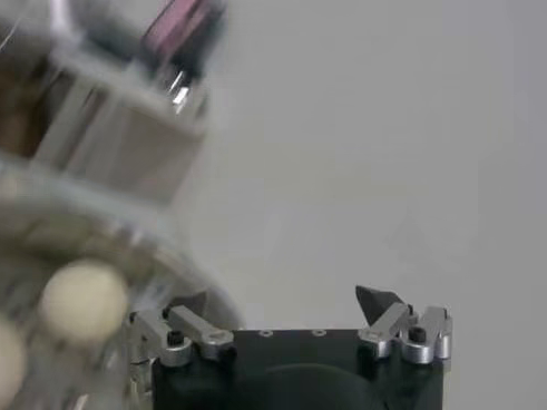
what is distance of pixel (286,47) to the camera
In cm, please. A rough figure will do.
about 77 centimetres

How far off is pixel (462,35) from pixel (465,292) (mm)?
about 349 millimetres

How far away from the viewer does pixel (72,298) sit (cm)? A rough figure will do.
about 30 centimetres

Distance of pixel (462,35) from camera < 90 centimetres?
yes

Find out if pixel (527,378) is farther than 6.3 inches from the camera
yes

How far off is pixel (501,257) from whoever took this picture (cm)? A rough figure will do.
about 40 centimetres

